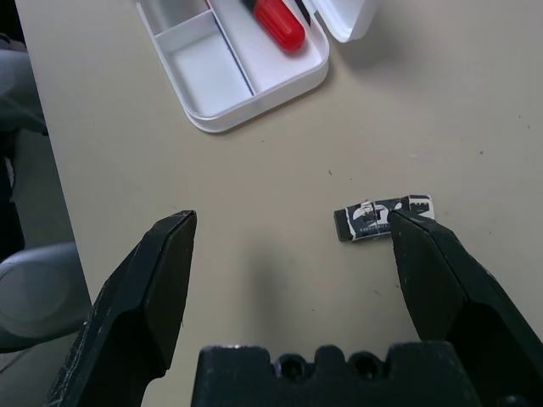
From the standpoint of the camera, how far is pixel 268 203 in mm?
175

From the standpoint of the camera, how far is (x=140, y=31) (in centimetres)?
20.5

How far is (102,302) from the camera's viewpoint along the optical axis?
0.247 ft

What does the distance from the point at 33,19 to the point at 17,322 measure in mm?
247

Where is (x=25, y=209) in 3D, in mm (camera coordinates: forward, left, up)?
(1038, 757, -20)

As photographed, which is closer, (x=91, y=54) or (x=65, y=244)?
(x=91, y=54)

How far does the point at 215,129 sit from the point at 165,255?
0.359ft

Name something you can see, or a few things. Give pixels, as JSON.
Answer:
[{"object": "tiny black-and-silver block", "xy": [383, 219]}]

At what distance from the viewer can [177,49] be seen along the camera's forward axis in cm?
19.6

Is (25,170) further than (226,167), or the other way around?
(25,170)

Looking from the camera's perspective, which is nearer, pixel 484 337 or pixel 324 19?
pixel 484 337

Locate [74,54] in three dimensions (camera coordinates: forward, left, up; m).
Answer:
(0.206, 0.120, 0.092)

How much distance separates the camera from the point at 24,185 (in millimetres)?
1052

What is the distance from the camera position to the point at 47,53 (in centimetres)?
20.8

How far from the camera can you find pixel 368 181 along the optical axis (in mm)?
172

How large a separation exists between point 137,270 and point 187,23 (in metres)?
0.158

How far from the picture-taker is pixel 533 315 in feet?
0.494

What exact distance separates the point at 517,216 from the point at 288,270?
11.4 cm
